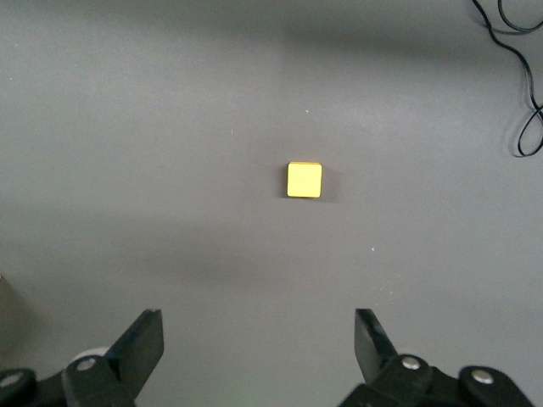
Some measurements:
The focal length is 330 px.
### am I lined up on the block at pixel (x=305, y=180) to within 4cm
no

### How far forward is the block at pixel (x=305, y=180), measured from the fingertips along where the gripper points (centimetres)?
34.5cm

